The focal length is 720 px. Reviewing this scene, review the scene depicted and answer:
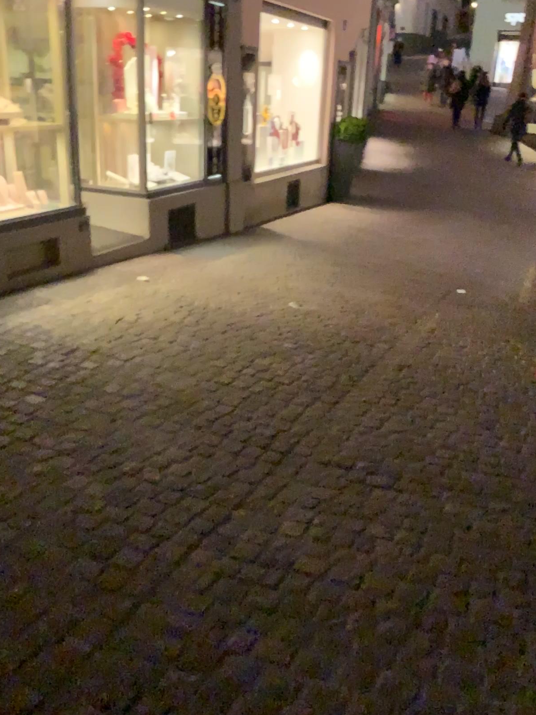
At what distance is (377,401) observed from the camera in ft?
12.6

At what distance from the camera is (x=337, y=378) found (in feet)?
13.6

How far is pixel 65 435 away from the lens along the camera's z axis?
3131 millimetres

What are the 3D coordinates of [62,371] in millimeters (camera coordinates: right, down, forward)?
(-1097, 76, 3834)

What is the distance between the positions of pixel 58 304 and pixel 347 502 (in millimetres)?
2970

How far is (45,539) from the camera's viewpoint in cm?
239

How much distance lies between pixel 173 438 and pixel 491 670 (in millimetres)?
1739

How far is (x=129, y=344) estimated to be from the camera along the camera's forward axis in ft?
14.3

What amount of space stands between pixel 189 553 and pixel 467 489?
121cm

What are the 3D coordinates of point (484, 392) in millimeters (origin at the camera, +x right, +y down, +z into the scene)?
(1222, 195, 4036)

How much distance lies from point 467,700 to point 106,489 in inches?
59.5

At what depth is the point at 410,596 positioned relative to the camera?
220 centimetres

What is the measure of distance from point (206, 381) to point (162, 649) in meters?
2.10

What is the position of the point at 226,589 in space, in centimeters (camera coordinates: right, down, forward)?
(-13, 71, 221)

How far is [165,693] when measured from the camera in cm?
179

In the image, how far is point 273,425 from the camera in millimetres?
3463

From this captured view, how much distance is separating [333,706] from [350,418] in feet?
6.37

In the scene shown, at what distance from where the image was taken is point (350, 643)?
1981 millimetres
